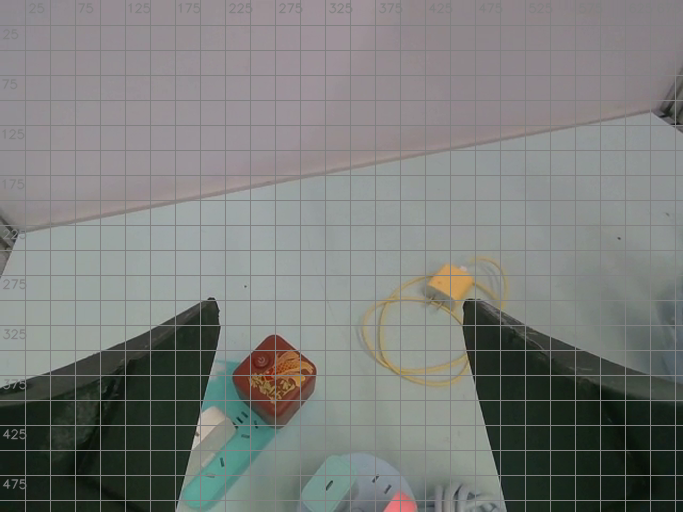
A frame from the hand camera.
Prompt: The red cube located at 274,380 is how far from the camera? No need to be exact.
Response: 35cm

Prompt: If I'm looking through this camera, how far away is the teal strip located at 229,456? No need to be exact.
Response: 37cm

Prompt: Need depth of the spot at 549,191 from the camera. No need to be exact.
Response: 63cm

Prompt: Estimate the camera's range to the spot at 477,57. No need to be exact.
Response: 63cm

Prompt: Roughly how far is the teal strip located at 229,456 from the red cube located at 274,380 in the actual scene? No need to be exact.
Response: 9cm

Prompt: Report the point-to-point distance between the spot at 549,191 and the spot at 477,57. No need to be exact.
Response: 23cm

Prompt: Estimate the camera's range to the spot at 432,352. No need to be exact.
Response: 46cm

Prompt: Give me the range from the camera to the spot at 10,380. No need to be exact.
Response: 46cm

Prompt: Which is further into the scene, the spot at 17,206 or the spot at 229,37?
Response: the spot at 17,206

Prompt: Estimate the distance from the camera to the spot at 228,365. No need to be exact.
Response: 42cm

